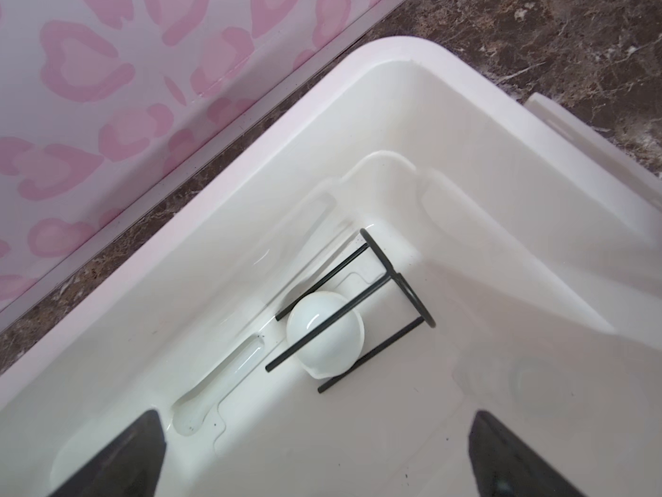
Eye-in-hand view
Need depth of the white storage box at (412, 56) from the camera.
Estimated at 15.0 cm.
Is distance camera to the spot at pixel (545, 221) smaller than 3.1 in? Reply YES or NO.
NO
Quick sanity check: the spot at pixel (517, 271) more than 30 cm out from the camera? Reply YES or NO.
NO
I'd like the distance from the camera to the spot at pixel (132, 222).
It's about 34.3 cm away.
